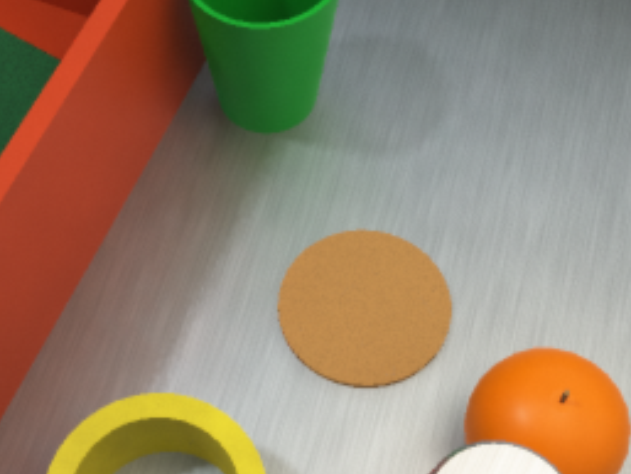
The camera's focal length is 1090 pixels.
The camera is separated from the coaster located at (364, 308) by 566 mm.
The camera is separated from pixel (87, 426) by 485 mm.
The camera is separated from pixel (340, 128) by 627 mm.
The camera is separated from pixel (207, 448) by 507 mm.
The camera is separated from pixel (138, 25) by 538 mm.
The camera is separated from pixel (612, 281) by 581 mm.
